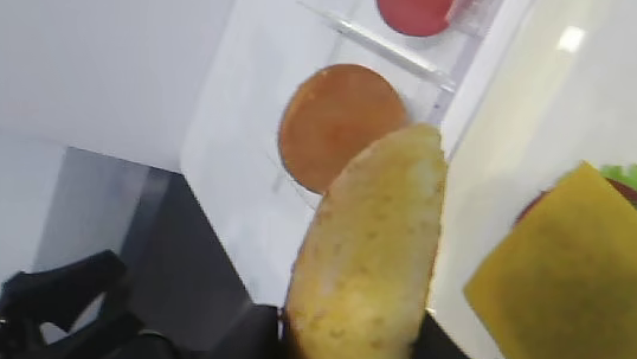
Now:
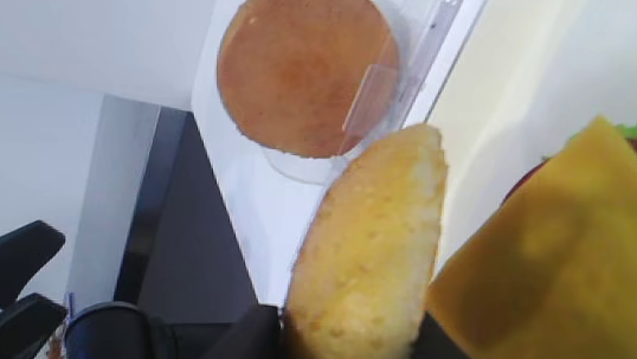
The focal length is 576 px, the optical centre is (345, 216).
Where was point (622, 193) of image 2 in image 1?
[600, 206]
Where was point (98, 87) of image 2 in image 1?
[97, 146]
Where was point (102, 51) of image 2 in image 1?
[105, 115]
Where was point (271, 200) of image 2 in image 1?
[279, 244]
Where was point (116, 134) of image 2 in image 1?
[86, 193]
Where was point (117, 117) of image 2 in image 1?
[87, 177]
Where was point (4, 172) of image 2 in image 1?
out of view
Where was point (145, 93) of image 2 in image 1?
[138, 153]
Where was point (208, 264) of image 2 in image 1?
[204, 307]
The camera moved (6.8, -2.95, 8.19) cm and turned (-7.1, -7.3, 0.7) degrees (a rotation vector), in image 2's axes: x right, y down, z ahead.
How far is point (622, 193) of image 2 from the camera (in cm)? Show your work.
Match in image 1: (600, 206)
Lens distortion: small
Corrected for the turn = (600, 206) rotated by (7.1, 7.3, -0.7) degrees = (696, 127)
Disparity in x = 696 - 622 = 74 px
Pixels from centre = 696 - 345 = 351 px
Depth = (focal length * move right - pixels from centre * move ahead) / disparity = (576 * 6.8 - 351 * 8.19) / 74 = (3916.8 - 2874.69) / 74 = 1042.11 / 74 = 14.1 cm
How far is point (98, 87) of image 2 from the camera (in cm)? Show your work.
Match in image 1: (97, 146)
Lens distortion: small
Corrected for the turn = (97, 146) rotated by (7.1, 7.3, -0.7) degrees = (174, 79)
Disparity in x = 174 - 98 = 76 px
Pixels from centre = 174 - 345 = -171 px
Depth = (focal length * move right - pixels from centre * move ahead) / disparity = (576 * 6.8 - (-171) * 8.19) / 76 = (3916.8 - (-1400.49)) / 76 = 5317.29 / 76 = 70.0 cm
